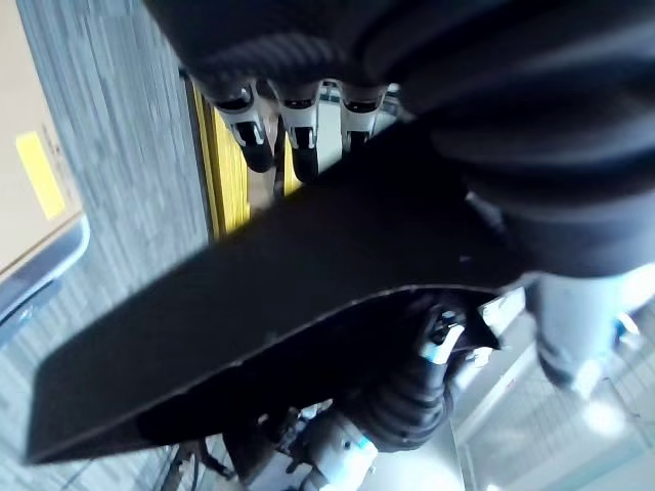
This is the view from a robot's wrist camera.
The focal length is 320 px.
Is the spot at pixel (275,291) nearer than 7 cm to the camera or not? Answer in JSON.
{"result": false}

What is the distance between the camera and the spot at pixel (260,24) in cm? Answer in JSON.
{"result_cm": 6}

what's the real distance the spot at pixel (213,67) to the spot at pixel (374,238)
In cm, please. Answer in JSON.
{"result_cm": 6}

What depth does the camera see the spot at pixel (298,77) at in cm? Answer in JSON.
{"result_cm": 8}

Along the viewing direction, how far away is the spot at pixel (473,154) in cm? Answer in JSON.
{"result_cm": 6}

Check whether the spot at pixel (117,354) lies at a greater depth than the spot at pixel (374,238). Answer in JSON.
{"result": true}

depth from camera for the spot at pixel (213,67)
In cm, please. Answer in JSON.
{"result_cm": 8}

